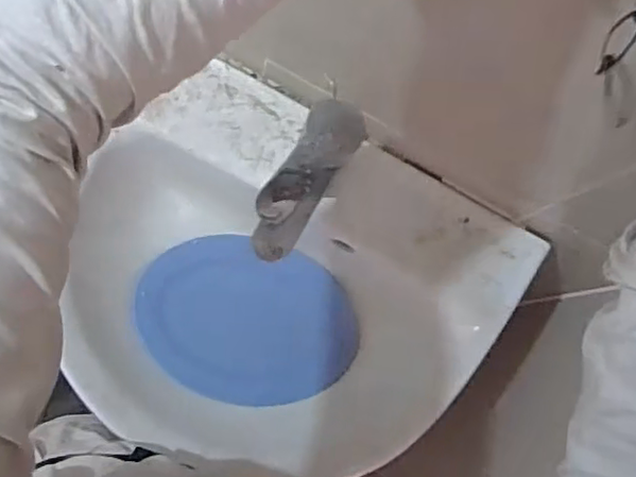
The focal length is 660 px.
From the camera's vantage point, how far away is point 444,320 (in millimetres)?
700

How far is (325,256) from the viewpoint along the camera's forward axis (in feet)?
2.517

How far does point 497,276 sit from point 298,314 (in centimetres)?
21.6

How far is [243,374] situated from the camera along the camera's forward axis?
763 mm

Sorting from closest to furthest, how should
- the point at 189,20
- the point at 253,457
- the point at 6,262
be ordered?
the point at 6,262 → the point at 189,20 → the point at 253,457

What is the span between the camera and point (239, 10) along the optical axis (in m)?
0.269

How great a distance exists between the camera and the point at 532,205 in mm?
704

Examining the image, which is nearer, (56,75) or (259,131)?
(56,75)

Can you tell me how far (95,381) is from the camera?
644mm

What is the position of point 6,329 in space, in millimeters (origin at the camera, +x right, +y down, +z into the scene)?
(-106, 31, 209)

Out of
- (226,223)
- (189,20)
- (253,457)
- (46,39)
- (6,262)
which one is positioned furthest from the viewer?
(226,223)

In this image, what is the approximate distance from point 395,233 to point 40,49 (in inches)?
19.72

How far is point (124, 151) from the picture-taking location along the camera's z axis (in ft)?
2.506

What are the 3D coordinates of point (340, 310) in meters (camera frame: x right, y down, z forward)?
(0.023, 0.083, 0.767)

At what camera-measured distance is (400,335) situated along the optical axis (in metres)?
0.692

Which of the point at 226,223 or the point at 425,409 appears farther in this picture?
the point at 226,223

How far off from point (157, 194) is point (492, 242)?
0.388m

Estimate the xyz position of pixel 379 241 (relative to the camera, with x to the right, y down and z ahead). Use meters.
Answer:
(0.060, 0.004, 0.693)

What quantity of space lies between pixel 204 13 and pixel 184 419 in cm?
47.7

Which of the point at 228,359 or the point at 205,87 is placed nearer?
the point at 205,87

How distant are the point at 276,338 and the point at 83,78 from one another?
558mm

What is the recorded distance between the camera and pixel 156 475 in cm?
49.2

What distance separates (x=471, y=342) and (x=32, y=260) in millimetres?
545
